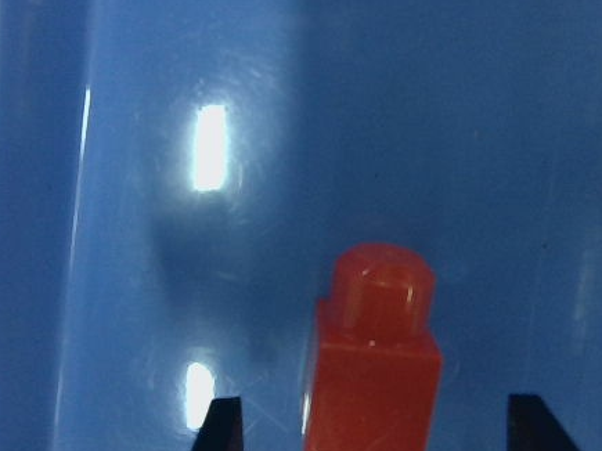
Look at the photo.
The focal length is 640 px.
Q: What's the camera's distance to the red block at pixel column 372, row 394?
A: The red block at pixel column 372, row 394 sits about 16.8 centimeters away.
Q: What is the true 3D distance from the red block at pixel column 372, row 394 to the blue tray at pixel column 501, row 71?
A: Looks like 9.6 centimeters.
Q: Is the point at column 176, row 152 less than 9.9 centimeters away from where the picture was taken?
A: No.
